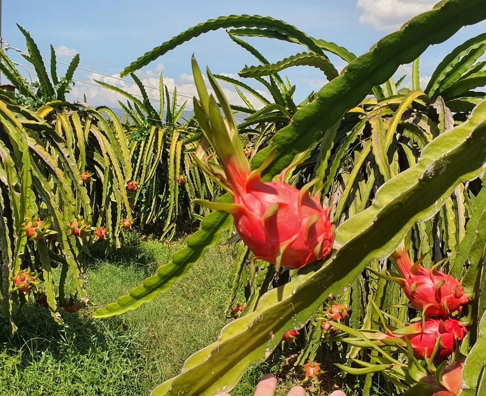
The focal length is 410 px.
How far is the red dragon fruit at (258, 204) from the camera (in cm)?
46.2
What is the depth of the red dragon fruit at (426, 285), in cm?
62.1
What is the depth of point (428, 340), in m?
0.607
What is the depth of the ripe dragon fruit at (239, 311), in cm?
204.3
